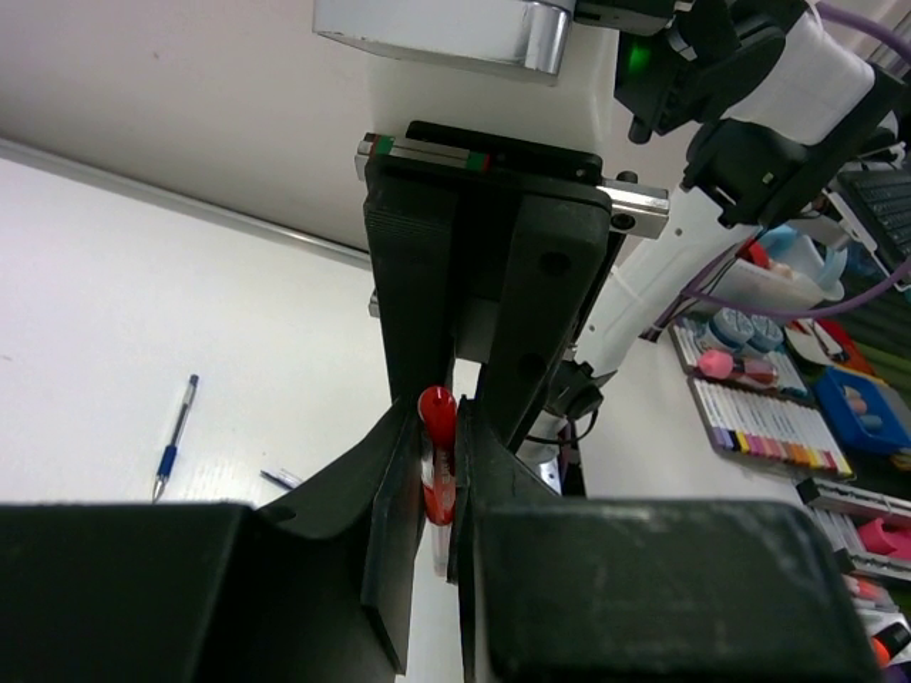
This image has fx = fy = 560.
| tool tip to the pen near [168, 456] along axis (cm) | 16 |
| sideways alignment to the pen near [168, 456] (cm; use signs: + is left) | 26 |
